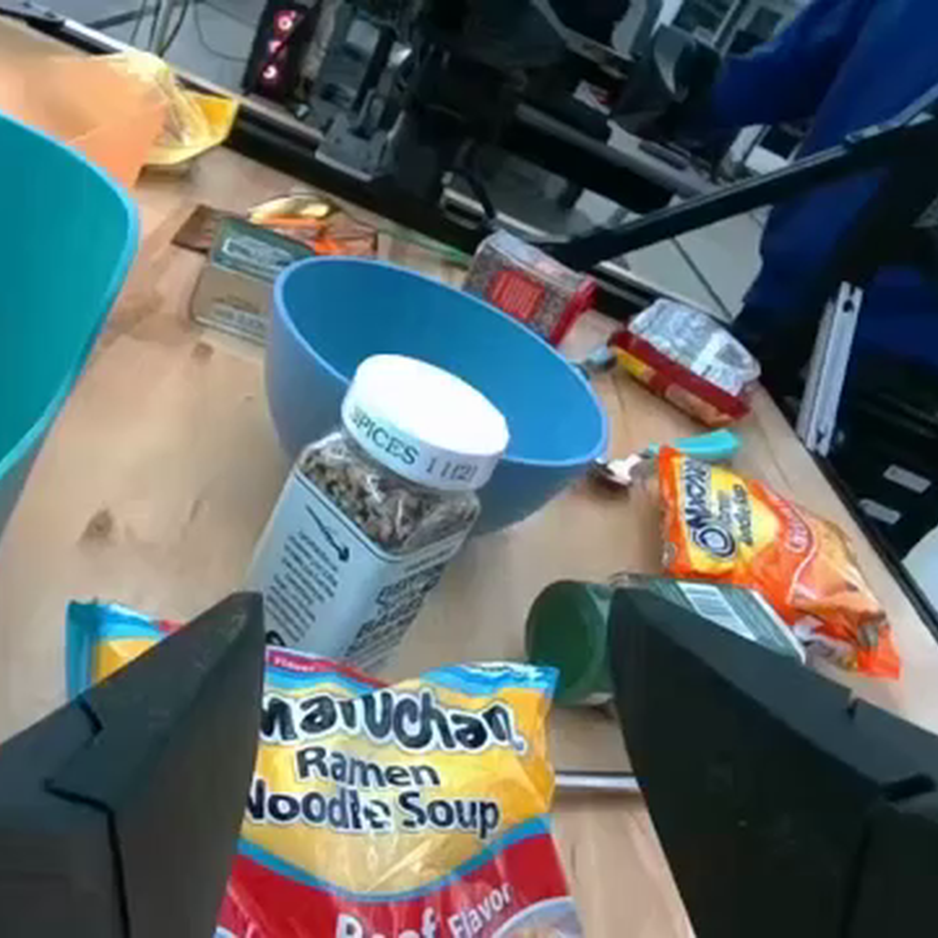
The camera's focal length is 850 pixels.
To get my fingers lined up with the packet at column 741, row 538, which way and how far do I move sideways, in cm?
17 cm right
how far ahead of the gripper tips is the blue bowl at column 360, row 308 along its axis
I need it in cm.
30 cm
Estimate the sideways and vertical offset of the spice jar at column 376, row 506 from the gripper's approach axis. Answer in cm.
1 cm left and 3 cm down
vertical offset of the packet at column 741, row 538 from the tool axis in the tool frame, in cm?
11 cm down
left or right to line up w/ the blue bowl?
left
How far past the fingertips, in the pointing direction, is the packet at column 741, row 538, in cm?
27 cm
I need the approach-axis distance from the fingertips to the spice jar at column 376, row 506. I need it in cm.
11 cm
